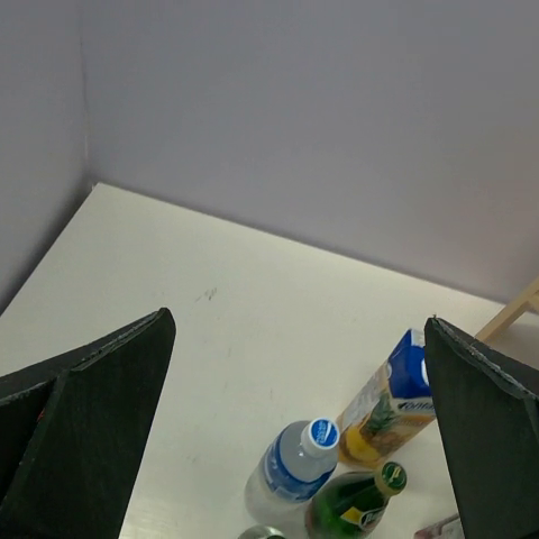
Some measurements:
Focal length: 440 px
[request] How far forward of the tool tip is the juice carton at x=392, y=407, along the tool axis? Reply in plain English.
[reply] Approximately 4.2 inches.
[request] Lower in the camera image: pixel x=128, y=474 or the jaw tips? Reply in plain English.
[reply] Pixel x=128, y=474 is lower in the camera image.
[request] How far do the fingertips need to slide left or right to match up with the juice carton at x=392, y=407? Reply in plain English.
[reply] My estimate is 3.4 inches to the right.
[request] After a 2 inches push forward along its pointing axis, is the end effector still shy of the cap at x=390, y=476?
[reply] no
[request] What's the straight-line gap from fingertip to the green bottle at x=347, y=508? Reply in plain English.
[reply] It measures 14.5 inches.
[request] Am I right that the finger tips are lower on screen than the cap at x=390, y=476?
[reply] No.
